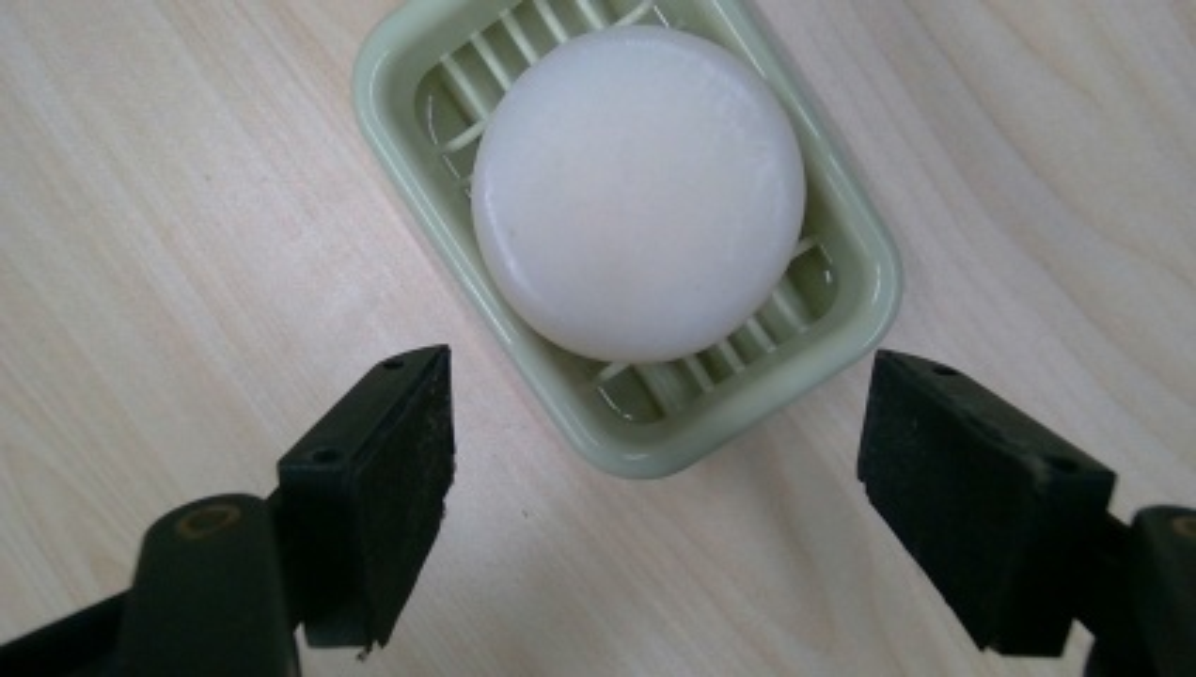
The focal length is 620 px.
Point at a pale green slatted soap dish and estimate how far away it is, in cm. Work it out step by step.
Position in the image: (847, 246)
Opposite edges: (462, 288), (799, 77)
Size in pixels = √((799 − 462)² + (288 − 77)²) = 398 px
Physical size ≈ 8.4 cm
Distance from the camera = focal length × physical size / size in pixels = 620 × 8.4 / 398 = 13.1 cm
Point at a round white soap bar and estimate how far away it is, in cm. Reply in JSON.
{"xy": [638, 193], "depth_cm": 11.5}
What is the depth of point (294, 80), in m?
0.170
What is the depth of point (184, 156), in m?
0.174
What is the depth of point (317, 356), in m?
0.177
